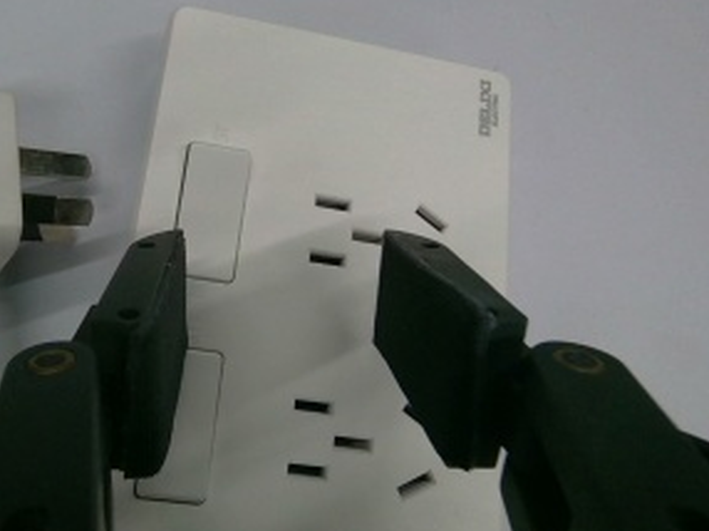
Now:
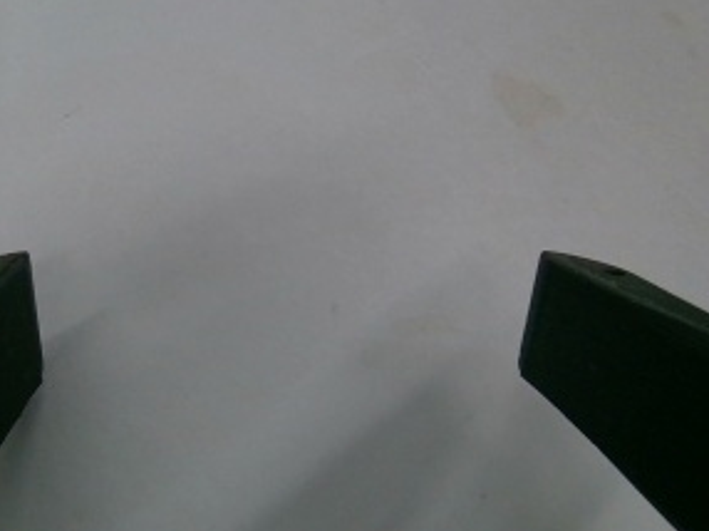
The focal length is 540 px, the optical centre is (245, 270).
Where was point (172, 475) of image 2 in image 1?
out of view
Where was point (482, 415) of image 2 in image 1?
out of view
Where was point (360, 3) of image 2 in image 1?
out of view
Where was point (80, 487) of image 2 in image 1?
out of view
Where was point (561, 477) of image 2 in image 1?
out of view
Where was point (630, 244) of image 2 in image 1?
out of view
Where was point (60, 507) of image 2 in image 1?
out of view
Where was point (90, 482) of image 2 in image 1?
out of view
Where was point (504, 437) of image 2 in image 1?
out of view
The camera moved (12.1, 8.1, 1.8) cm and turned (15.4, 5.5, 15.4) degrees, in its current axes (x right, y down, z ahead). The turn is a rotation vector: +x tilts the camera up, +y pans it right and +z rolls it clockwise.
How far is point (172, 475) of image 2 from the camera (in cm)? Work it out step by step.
Same point in image 1: out of view, so can't triangulate
Depth by eye ≈ 9.3 cm
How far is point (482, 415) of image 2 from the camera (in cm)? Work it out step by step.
Same point in image 1: out of view, so can't triangulate
Depth by eye ≈ 10.7 cm
